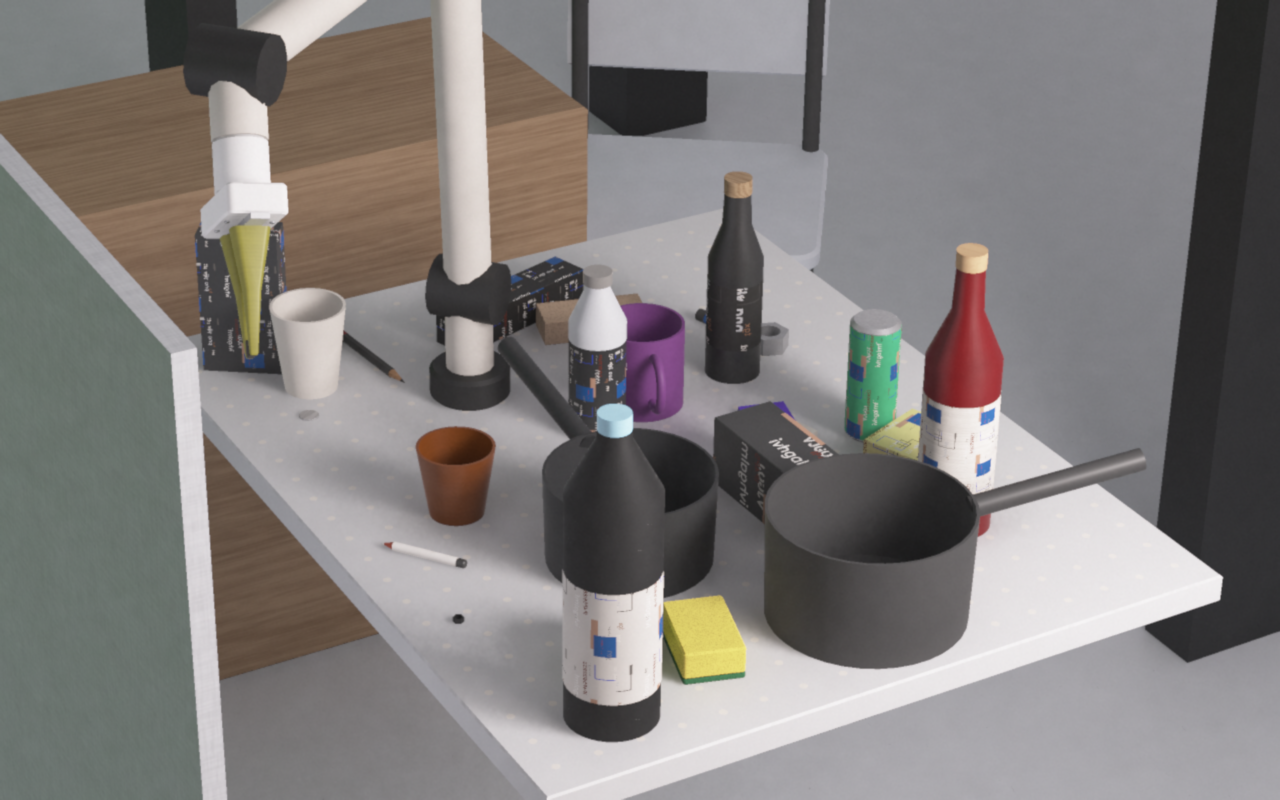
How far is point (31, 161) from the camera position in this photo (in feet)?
13.351

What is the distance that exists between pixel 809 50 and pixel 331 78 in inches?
34.46

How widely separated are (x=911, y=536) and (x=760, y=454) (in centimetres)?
17.1

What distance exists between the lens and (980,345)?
286.6 cm

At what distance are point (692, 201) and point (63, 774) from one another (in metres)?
2.170

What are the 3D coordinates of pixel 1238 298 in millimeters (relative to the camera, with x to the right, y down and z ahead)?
(827, -140, 4148)

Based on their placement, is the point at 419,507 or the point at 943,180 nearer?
the point at 419,507

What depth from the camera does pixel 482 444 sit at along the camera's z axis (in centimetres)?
298.4

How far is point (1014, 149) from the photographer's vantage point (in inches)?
237.42

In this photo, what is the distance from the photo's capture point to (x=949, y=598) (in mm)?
2756

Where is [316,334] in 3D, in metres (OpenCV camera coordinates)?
(-0.338, -0.068, 3.141)

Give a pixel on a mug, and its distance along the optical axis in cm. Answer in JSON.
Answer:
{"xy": [654, 361], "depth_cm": 310.2}

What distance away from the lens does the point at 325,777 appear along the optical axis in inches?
164.31

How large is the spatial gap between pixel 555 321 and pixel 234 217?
0.718 meters

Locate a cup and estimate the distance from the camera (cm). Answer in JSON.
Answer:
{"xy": [456, 473], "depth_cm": 292.8}

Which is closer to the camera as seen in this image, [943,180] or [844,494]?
[844,494]

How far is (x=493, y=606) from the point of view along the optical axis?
112.03 inches

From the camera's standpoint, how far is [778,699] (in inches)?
107.03

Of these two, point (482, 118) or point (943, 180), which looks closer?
point (482, 118)
